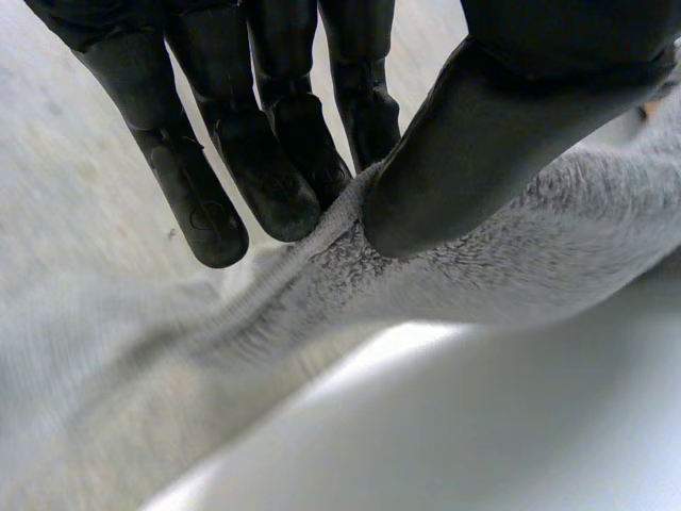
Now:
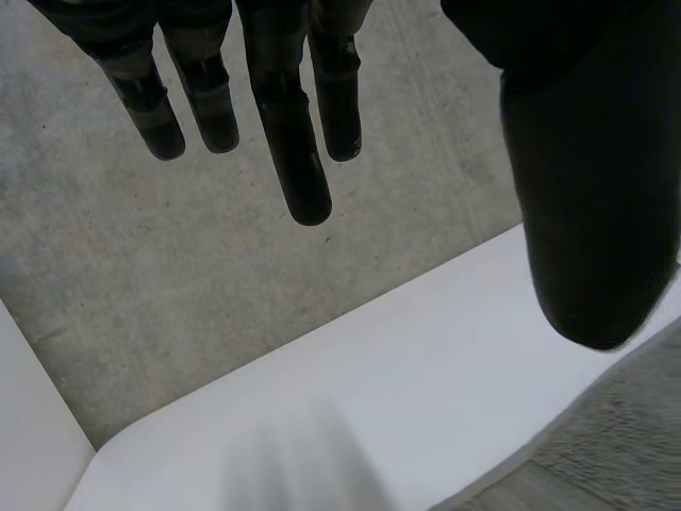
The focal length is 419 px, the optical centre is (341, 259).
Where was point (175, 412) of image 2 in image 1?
out of view
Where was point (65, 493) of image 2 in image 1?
out of view
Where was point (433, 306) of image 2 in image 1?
[257, 472]
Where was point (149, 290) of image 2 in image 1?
out of view
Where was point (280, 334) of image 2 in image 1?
out of view
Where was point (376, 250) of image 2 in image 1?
[207, 410]
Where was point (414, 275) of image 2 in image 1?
[251, 426]
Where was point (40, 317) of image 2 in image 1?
out of view
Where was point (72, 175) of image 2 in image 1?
out of view
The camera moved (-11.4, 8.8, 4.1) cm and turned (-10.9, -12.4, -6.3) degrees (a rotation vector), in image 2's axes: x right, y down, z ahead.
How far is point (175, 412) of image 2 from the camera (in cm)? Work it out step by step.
Match in image 1: out of view, so can't triangulate
Estimated depth ~ 48.2 cm
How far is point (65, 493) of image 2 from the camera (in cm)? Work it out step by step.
Match in image 1: out of view, so can't triangulate
Estimated depth ~ 39.3 cm
